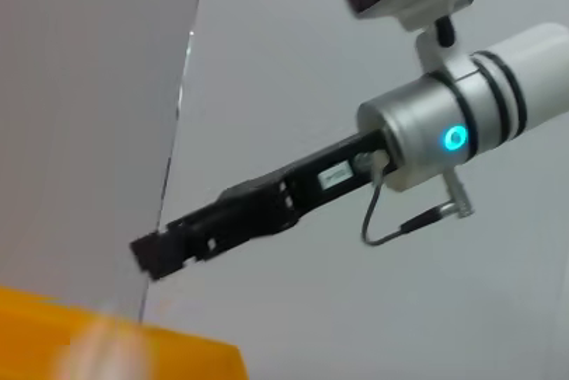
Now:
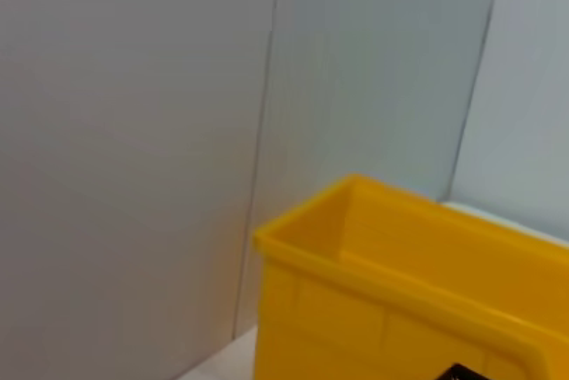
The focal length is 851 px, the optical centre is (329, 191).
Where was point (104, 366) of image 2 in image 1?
out of view
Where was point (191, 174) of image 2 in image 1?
out of view
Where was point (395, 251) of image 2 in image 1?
[19, 369]
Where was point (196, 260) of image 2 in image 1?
out of view
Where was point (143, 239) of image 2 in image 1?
out of view
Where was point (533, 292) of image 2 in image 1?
out of view
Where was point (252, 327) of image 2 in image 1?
out of view
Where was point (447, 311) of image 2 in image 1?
out of view
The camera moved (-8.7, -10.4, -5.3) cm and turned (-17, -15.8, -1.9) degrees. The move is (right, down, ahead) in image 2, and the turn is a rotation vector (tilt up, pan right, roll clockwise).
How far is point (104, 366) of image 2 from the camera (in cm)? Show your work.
In image 1: out of view, so can't triangulate
Estimated depth ≈ 50.2 cm
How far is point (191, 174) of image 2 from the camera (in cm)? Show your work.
In image 1: out of view, so can't triangulate
Estimated depth ≈ 51.0 cm
